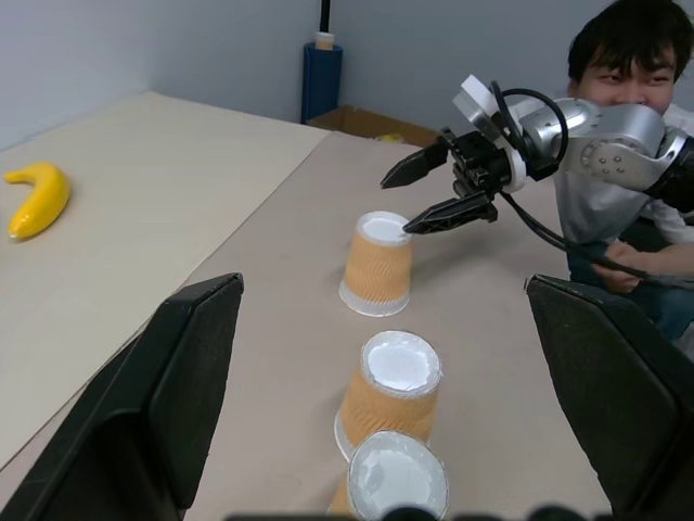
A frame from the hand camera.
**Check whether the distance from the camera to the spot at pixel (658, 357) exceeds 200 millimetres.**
no

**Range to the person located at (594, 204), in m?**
About 0.882 metres.

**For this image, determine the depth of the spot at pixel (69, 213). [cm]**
Around 49.8 centimetres.

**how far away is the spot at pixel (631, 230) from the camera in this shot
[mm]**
915 millimetres.

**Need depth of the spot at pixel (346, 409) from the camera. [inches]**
Estimated at 11.2 inches.

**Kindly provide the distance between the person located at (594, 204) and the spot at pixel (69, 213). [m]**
0.931 metres or so.

